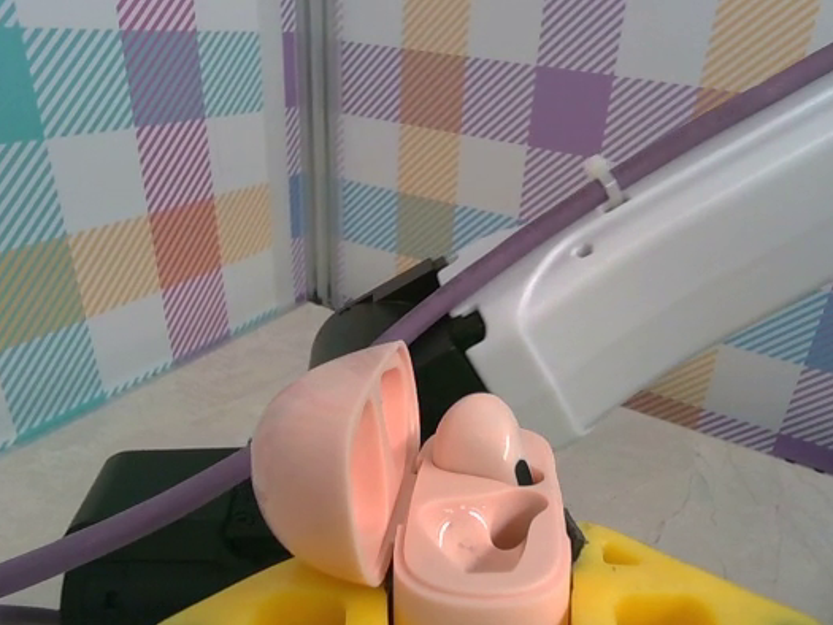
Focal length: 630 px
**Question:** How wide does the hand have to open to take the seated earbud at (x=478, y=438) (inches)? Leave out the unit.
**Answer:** 0.5

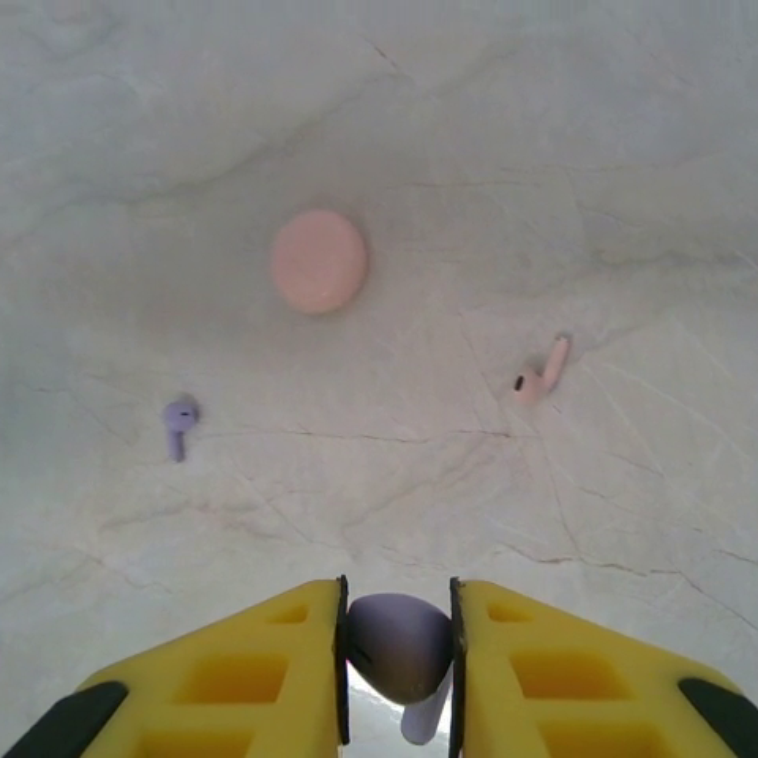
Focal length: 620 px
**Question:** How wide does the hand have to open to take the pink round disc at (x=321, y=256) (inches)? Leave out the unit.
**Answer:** 1.8

